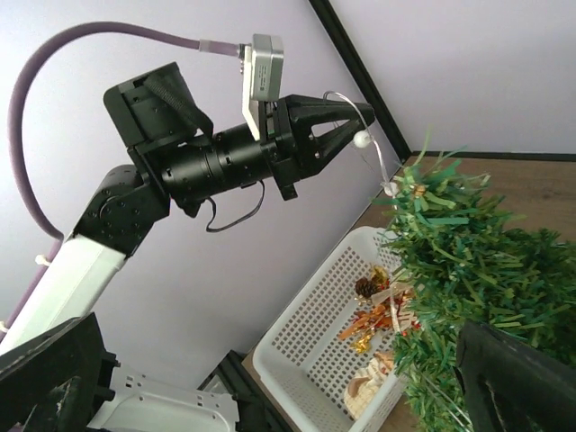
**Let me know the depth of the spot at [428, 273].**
About 16.6 centimetres.

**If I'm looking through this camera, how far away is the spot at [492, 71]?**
About 67.4 centimetres.

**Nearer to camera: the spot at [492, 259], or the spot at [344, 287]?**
The spot at [492, 259].

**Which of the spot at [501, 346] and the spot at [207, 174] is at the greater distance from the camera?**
The spot at [207, 174].

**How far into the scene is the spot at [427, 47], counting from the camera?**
About 73.1 centimetres.

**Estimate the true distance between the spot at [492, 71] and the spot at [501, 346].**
About 76.0 centimetres.

